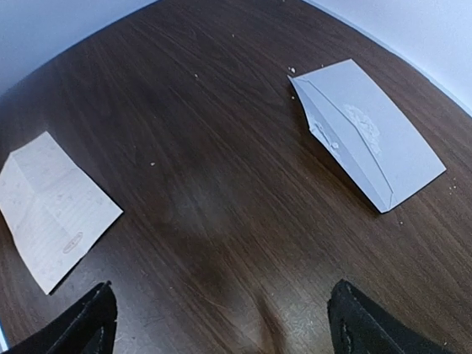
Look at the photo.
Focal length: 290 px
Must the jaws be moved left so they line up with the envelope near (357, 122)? No
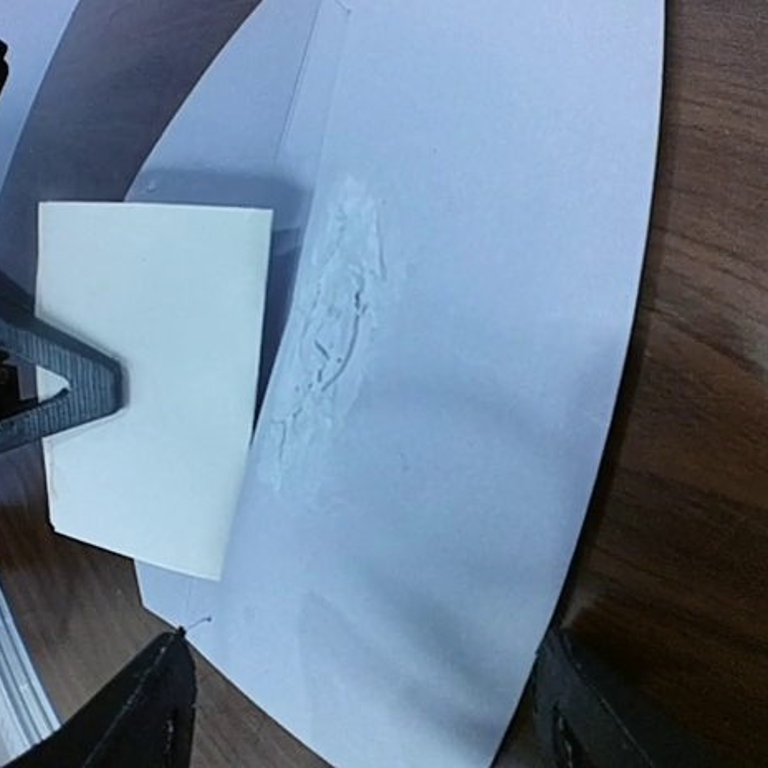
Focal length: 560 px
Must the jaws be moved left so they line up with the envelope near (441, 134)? No
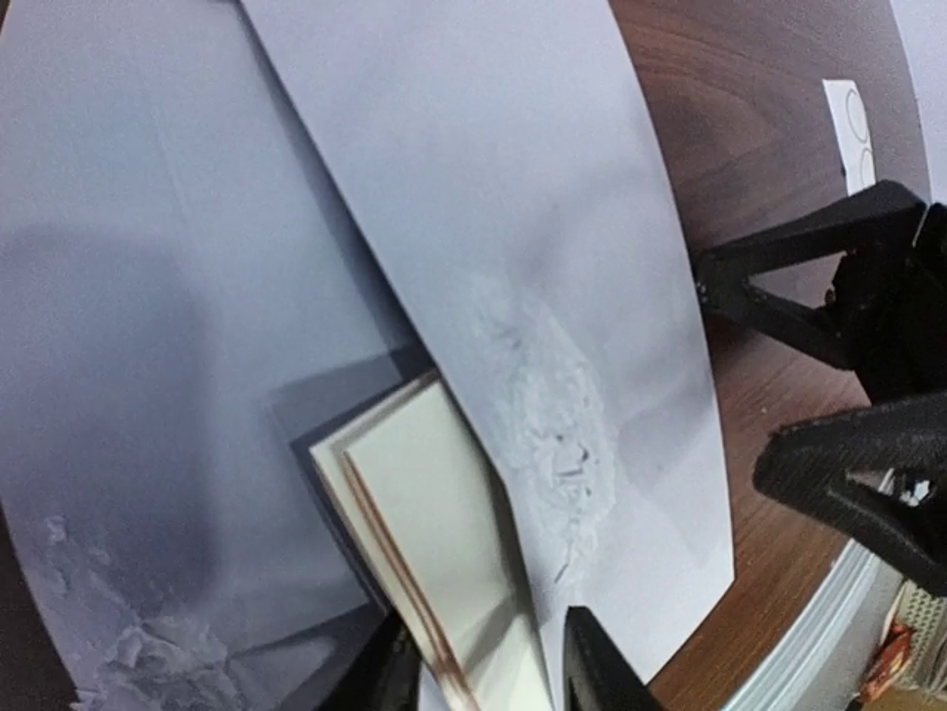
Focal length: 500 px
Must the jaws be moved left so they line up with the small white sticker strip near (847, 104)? No
